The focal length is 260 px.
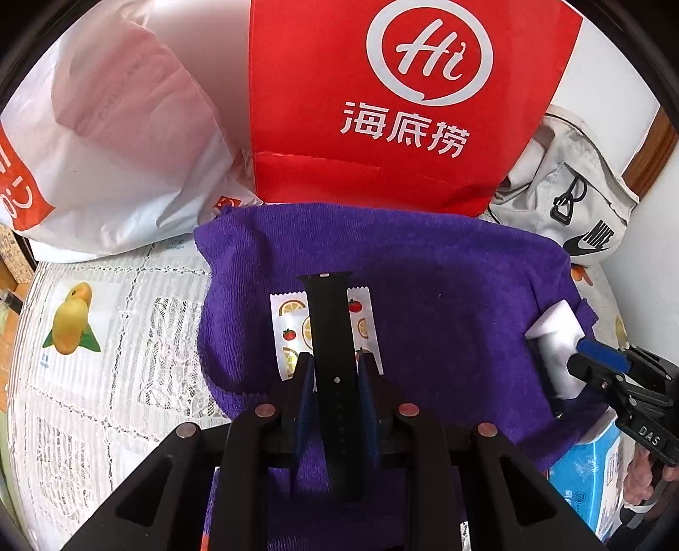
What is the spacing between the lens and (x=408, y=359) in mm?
163

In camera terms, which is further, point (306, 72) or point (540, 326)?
point (540, 326)

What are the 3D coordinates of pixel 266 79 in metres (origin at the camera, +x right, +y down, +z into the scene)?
(-0.044, -0.138, 0.121)

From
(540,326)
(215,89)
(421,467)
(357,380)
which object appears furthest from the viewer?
(540,326)

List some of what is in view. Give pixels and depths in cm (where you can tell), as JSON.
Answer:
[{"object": "purple terry towel", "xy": [425, 280], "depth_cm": 19.6}, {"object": "black perforated rubber watch strap", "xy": [333, 335], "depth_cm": 12.3}, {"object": "counter", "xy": [85, 382]}, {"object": "white plastic bag", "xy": [127, 140]}]

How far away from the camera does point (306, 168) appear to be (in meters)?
0.19

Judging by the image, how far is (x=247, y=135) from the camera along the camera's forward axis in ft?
0.58

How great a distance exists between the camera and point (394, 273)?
191 mm

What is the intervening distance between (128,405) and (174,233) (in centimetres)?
12.8

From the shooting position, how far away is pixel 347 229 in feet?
0.58

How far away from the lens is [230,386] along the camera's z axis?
0.352 feet

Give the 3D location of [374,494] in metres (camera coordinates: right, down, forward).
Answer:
(0.023, 0.116, 0.117)

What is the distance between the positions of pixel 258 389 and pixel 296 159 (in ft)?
0.53

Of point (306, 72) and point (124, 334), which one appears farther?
point (124, 334)

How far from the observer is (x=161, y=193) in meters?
0.14

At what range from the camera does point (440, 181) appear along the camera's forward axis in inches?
7.55

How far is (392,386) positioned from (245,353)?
7.2 centimetres

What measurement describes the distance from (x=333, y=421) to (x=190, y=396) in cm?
9.0
